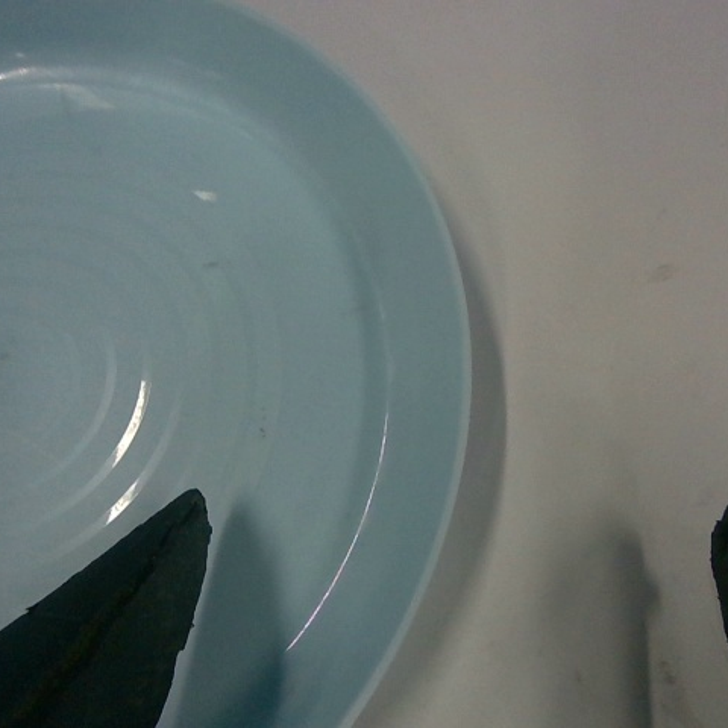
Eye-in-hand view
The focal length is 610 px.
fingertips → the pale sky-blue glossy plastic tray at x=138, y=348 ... 70 millimeters
